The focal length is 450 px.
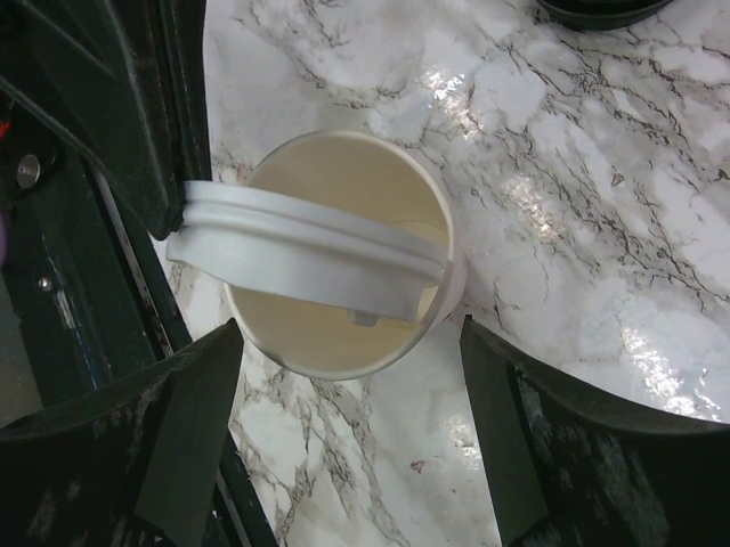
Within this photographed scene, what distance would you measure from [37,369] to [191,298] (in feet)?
0.565

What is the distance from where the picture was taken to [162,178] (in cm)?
9.9

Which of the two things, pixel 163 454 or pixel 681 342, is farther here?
pixel 681 342

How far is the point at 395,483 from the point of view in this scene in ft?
0.829

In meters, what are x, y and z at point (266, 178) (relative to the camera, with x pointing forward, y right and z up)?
(0.157, -0.036, 0.034)

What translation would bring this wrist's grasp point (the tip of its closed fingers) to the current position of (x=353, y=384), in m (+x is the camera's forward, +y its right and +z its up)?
(0.118, -0.003, -0.045)

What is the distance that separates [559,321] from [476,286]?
0.150ft

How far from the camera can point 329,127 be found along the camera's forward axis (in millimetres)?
285

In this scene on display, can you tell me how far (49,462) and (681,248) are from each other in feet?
0.805

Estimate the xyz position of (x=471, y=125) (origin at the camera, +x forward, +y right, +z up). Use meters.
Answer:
(0.251, 0.058, 0.084)

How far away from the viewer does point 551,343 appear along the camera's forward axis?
0.746 ft

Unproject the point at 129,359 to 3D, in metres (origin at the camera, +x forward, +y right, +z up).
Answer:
(0.336, -0.181, -0.063)

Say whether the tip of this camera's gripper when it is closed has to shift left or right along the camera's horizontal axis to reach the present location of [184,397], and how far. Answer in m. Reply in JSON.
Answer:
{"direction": "left", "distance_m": 0.036}

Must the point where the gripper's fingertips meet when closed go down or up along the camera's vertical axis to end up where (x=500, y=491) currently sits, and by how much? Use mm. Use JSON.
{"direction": "down", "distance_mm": 33}

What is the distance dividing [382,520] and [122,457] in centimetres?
21.3

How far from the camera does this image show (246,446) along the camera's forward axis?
29.1 centimetres

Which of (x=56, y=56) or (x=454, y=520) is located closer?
(x=56, y=56)

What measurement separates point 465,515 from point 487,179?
0.182m

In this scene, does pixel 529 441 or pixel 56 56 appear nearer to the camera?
pixel 529 441

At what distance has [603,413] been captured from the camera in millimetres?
74

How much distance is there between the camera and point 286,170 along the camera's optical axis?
6.22 inches

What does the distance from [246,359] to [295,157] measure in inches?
7.04

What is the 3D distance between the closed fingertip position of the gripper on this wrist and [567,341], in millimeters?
131

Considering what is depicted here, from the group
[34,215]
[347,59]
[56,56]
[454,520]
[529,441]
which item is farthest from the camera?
[34,215]

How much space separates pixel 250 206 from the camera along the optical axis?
0.098 m

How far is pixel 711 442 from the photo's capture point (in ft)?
0.141

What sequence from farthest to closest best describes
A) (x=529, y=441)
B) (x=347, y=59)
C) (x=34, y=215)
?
(x=34, y=215) → (x=347, y=59) → (x=529, y=441)
